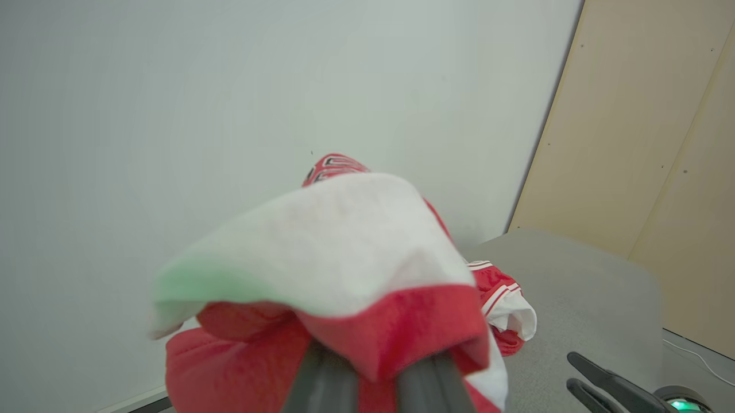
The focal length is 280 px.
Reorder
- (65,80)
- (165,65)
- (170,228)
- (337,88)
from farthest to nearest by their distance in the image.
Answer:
(337,88), (170,228), (165,65), (65,80)

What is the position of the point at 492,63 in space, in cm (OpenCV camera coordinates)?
(44.6, -56.6, 99.5)

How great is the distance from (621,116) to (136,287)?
1642mm

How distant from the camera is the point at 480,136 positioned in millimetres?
1120

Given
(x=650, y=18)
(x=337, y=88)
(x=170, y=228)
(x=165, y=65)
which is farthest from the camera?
(x=650, y=18)

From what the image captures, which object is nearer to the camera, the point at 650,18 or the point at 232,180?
the point at 232,180

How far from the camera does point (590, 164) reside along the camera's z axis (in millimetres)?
1217

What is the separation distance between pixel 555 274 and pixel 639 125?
77.0 centimetres

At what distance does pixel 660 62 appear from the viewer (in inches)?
37.09

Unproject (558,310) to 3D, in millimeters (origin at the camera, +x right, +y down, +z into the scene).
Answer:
(443, 213, 643)

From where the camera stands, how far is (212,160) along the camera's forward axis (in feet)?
1.688

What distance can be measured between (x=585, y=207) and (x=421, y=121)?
39.19 inches

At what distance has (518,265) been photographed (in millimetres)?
838

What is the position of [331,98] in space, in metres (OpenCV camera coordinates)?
(-0.084, -0.277, 0.634)

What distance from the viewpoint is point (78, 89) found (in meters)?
0.365

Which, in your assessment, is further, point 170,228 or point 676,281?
point 676,281

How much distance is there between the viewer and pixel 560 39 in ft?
4.207

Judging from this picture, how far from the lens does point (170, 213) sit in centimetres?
49.7

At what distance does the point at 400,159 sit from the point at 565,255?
2.207ft

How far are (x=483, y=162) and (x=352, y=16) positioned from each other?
834 millimetres

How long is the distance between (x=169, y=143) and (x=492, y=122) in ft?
3.662

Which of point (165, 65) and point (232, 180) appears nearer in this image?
point (165, 65)

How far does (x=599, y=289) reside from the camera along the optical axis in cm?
76.3
